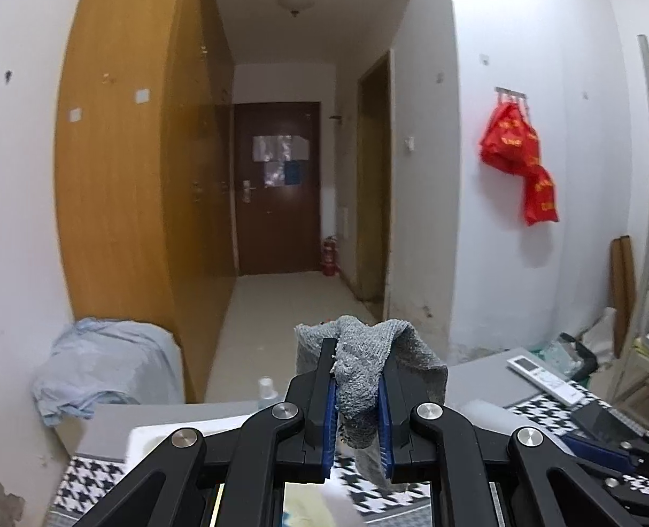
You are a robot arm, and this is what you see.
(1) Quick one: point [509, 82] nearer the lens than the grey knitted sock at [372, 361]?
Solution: No
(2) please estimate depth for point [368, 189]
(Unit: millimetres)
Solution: Approximately 2798 millimetres.
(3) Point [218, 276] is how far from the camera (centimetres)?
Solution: It's 262 centimetres away.
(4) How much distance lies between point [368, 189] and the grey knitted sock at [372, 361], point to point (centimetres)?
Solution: The distance is about 280 centimetres.
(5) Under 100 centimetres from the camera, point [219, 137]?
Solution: No
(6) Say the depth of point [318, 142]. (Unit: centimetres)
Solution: 372 centimetres or so.
